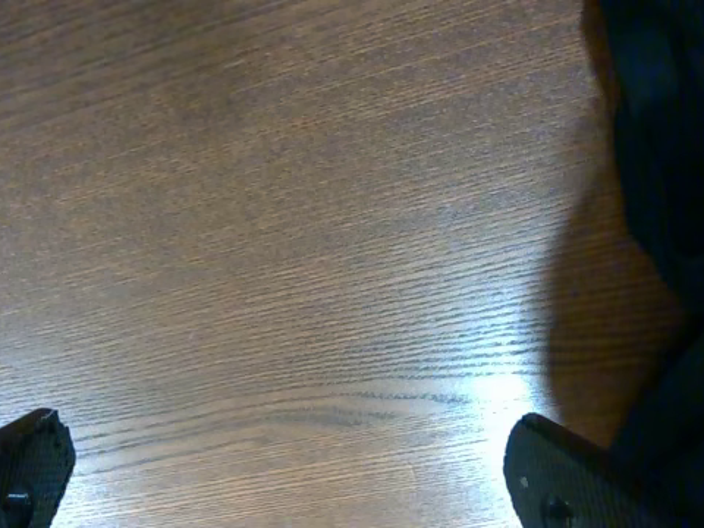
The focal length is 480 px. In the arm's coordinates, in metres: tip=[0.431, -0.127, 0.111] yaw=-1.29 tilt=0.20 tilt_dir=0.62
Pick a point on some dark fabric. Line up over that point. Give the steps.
Dark fabric: at (684, 44)
Going straight down, the gripper lands at: (307, 277)
Error right in the image ≈ 0.125 m
Error up in the image ≈ 0.089 m
Image right, in the arm's axes = (cos(yaw), sin(yaw)) = (cos(-1.29), sin(-1.29)) = (0.277, -0.961)
Image up, in the arm's axes = (-sin(yaw), cos(yaw)) = (0.961, 0.277)
Move = error right * image right + error up * image up = 0.125 * (0.277, -0.961) + 0.089 * (0.961, 0.277) = (0.120, -0.095) m
New position = tip + move = (0.431, -0.127) + (0.120, -0.095) = (0.551, -0.222) m
Distance to move = sqrt(0.120^2 + (-0.095)^2) = 0.153 m
Lined up before the move (within 0.02 m)? 0.153 >= 0.02, so no
